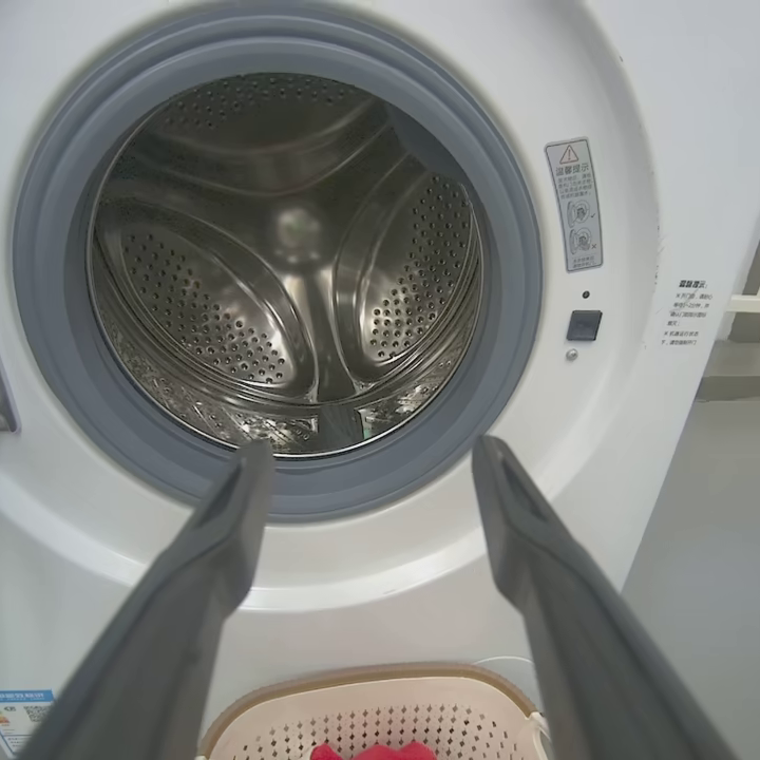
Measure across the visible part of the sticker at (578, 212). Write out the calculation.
Physical size ≈ 8.1 cm
Edges: (566, 141), (589, 269)
Size in pixels = √((589 - 566)² + (269 - 141)²) = 130 px
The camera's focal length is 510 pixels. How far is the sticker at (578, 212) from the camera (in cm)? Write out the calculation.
Depth = focal length · physical size / size in pixels = 510 · 8.1 / 130 = 31.8 cm
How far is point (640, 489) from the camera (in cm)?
39.3
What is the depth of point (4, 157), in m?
0.260
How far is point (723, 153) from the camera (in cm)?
29.0
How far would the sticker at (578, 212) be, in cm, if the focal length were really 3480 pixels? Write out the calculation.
Depth = focal length · physical size / size in pixels = 3480 · 8.1 / 130 = 216.8 cm
